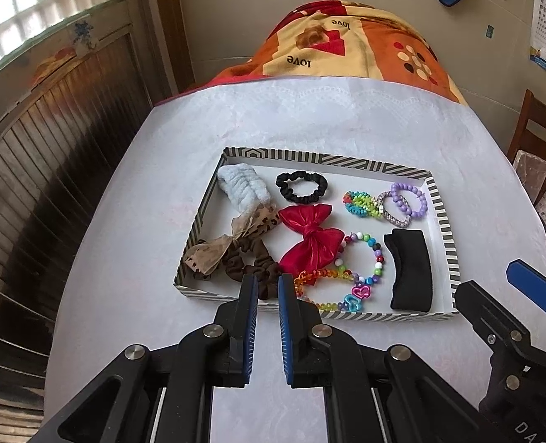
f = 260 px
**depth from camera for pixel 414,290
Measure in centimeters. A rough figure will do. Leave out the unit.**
25

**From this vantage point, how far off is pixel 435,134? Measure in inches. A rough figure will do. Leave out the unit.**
17

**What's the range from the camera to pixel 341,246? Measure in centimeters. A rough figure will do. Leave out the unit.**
31

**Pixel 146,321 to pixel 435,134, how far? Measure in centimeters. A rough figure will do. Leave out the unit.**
60

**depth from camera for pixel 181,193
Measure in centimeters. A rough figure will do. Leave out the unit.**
37

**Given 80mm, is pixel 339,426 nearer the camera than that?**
Yep

